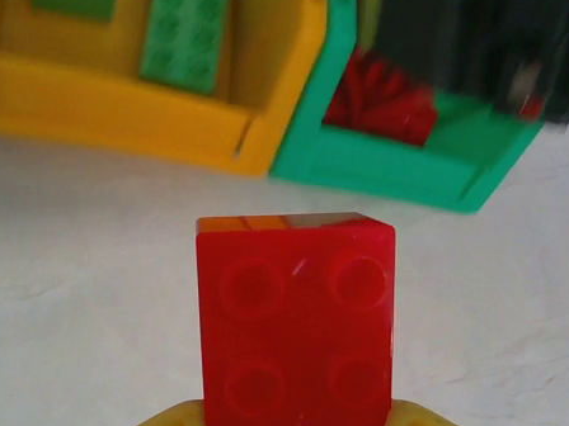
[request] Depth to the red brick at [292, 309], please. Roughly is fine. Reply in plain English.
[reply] Maybe 78 mm.
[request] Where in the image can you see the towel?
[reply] I can't tell, because I don't see any towel.
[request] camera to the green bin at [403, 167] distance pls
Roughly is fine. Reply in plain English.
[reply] It's about 240 mm away.
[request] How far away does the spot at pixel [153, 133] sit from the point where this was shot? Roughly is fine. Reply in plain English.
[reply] Roughly 187 mm.
